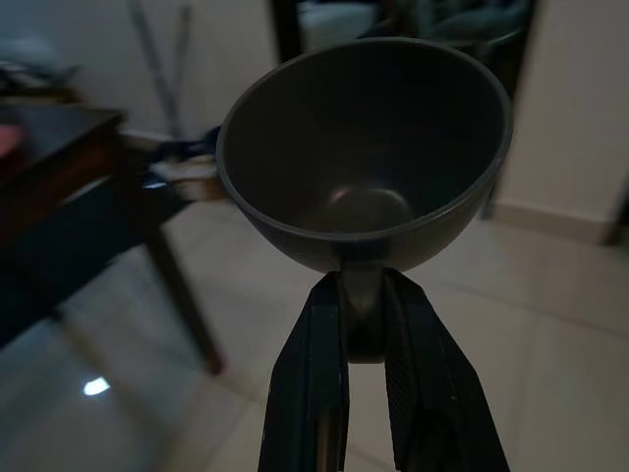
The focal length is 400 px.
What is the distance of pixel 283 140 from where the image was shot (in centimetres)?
14.0

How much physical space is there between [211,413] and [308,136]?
0.92m

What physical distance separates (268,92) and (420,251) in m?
0.07

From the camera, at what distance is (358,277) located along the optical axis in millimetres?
93

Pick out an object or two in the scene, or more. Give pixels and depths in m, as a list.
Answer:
- bowl [367, 152]: 0.156 m

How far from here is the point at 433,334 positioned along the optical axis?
0.08 meters

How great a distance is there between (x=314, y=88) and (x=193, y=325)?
85.4cm

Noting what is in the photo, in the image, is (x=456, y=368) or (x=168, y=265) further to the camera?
(x=168, y=265)

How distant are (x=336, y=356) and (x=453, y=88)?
0.280 feet

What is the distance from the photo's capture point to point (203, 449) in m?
0.86

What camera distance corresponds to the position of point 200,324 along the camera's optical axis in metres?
0.92

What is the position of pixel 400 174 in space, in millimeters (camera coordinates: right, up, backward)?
(33, 21, -155)

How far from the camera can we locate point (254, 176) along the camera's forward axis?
0.424 feet

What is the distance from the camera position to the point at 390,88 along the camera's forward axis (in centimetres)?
13.5

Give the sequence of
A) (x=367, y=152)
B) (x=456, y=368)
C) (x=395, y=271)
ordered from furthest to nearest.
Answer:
(x=367, y=152) → (x=395, y=271) → (x=456, y=368)

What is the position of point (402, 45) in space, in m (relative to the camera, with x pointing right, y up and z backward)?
(0.027, 0.057, -0.123)

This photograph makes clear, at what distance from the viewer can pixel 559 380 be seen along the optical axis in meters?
0.88

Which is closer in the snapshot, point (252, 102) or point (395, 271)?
point (395, 271)
